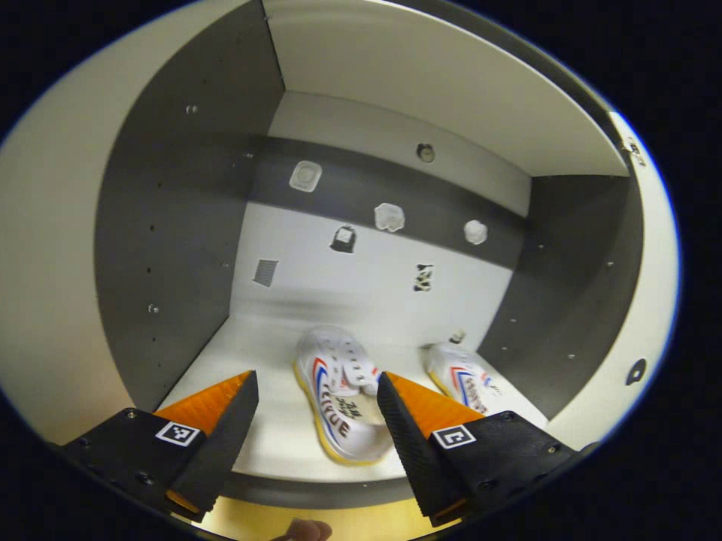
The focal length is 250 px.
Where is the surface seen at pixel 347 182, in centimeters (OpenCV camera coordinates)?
(-1.5, -14.0, 31.6)

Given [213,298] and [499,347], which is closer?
[213,298]

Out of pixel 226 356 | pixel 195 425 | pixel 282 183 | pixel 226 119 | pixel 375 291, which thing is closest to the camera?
pixel 195 425

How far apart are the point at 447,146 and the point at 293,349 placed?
1.399ft

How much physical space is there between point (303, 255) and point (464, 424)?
310 millimetres

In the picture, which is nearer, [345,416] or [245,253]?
[345,416]

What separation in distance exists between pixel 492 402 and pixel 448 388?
0.082 meters

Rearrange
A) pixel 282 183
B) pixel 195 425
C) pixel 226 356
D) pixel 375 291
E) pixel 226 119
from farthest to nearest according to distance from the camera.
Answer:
pixel 375 291, pixel 282 183, pixel 226 356, pixel 226 119, pixel 195 425

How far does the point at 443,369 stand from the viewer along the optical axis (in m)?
0.293

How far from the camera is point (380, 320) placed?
1.280 feet

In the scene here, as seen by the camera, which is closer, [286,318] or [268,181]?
[268,181]

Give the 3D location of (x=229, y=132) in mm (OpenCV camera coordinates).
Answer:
(-114, -147, 161)

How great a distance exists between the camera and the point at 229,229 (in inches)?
10.19

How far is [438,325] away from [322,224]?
0.283 meters

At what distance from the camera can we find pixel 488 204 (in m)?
0.357

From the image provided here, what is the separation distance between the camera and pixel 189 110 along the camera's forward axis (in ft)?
0.291

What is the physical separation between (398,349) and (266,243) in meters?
0.300

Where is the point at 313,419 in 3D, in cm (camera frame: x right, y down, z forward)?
(-4.0, 16.8, 19.1)

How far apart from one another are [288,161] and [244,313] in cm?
27.8

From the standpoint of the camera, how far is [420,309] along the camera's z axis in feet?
1.298

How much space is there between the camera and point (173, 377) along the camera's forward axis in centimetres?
15.7

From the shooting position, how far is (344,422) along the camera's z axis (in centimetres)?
15.0

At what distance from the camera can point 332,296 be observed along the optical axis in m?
0.365
